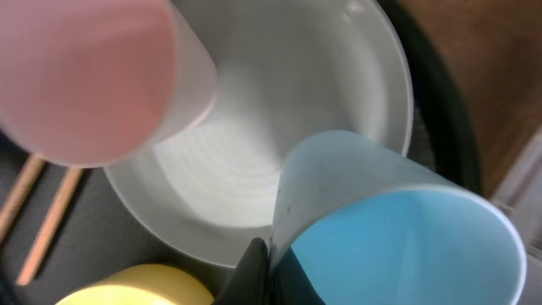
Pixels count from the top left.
(1) Depth to pixel (290, 51), please. Reply in plain English.
Solution: Pixel (290, 51) sits about 17.2 centimeters away.
(2) If I'm looking through this camera, how far away is pixel (299, 24)? Reply in plain English.
Solution: The camera is 16.9 centimeters from pixel (299, 24).
(3) In this picture, how far from the camera is pixel (518, 59)? Reply in plain English.
Solution: About 16.9 centimeters.
(4) Is pixel (410, 273) at a shallower depth than pixel (273, 140)?
Solution: yes
